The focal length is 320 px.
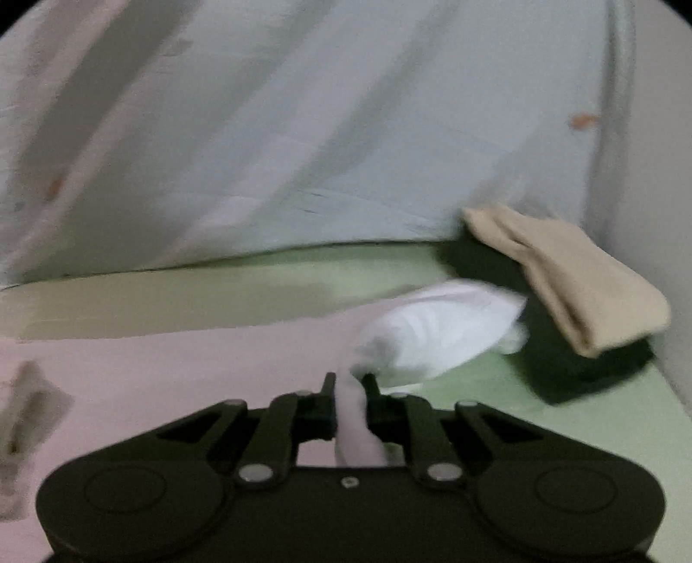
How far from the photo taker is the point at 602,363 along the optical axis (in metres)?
0.265

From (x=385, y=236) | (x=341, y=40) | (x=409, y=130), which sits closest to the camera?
(x=341, y=40)

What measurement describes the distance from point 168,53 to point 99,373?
1.253ft

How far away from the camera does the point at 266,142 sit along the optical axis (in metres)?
0.351

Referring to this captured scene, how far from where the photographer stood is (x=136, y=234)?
0.393 m

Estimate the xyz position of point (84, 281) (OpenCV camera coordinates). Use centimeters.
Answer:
(-44.3, -2.8, 39.6)

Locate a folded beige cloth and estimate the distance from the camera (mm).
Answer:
[578, 277], 264 mm

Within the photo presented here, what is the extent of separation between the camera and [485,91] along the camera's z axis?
0.323 meters

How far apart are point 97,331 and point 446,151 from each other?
1.682 ft

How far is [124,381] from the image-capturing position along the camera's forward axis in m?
0.268

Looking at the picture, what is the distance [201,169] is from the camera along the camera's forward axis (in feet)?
1.178

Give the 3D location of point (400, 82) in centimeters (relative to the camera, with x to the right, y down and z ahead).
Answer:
(5.8, -25.7, 31.8)

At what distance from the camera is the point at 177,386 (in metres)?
0.274

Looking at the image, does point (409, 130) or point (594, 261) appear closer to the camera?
point (594, 261)

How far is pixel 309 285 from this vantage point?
0.419 metres

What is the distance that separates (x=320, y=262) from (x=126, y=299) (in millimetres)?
291

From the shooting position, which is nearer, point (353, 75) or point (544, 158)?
point (353, 75)

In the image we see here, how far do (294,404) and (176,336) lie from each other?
30.2 cm
